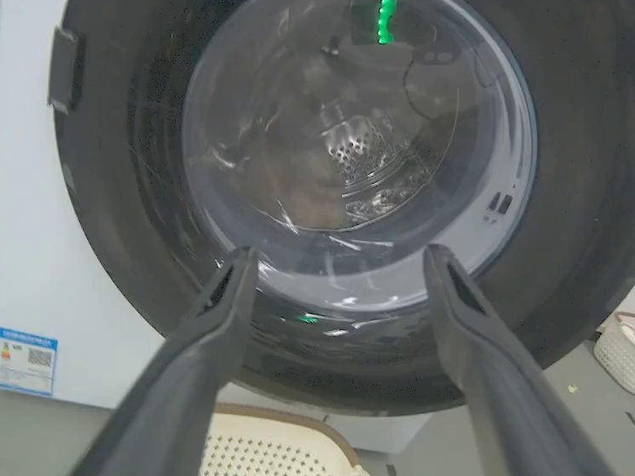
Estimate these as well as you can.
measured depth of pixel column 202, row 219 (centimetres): 43
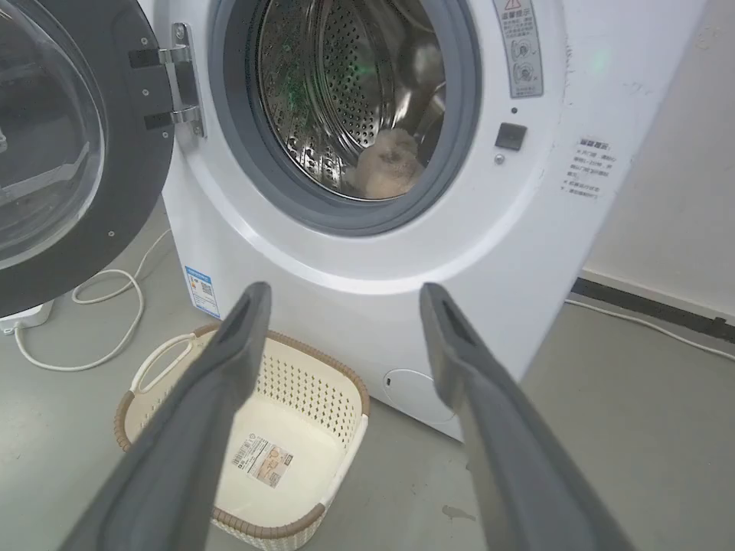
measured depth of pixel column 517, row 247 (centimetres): 38
